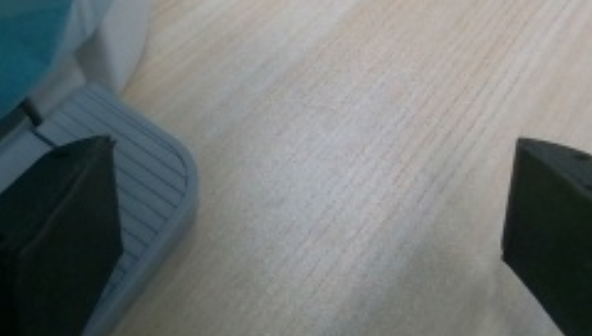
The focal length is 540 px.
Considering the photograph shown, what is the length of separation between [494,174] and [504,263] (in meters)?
0.023

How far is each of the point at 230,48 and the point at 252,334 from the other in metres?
0.078

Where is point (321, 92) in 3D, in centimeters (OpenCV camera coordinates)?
(0.7, -2.0, 14.2)

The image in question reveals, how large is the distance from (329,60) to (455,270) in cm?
6.4

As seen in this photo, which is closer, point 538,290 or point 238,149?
point 538,290

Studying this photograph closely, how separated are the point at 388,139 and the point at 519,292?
4.5cm

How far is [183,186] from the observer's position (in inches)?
4.52

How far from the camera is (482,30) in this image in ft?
0.514

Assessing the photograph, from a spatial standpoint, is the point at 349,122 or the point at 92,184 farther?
the point at 349,122

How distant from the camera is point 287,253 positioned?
11.9 centimetres

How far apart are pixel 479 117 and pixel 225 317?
0.081 m

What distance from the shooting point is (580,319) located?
0.080 metres

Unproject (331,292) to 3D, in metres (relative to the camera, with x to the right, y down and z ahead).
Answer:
(0.007, 0.026, 0.115)

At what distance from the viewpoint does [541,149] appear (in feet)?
0.294

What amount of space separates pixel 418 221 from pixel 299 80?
49 mm

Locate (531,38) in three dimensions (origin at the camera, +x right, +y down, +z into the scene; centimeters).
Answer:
(6.8, -3.8, 15.6)

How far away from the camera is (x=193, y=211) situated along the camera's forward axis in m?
0.118

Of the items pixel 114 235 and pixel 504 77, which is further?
pixel 504 77

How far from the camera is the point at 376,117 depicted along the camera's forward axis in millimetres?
139

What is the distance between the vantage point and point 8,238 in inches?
2.48

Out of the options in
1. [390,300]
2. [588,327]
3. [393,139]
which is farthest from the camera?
[393,139]

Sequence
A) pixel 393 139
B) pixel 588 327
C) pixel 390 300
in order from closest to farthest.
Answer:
pixel 588 327, pixel 390 300, pixel 393 139

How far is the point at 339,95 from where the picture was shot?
142 millimetres
